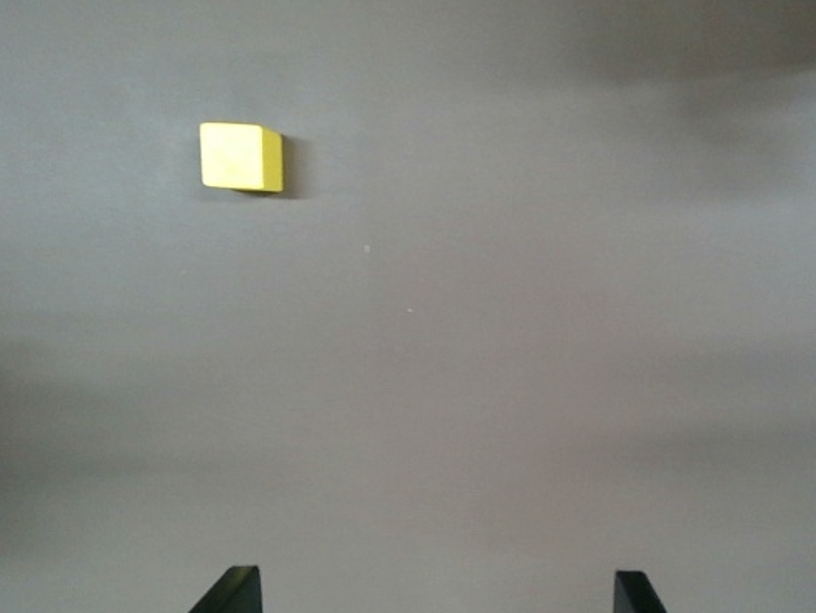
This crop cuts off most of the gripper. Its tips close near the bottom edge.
(1) how far in front of the tool tip is the yellow block, along the approach
Use inches. Round it.
Solution: 13 inches
(2) How far laterally do the gripper fingers have to travel to be aligned with the yellow block (inches)? Round it.
Solution: Left 7 inches
(3) In the gripper's own coordinates, how far up or down is the yellow block from its approach axis (inches)? Round it.
Solution: Up 8 inches
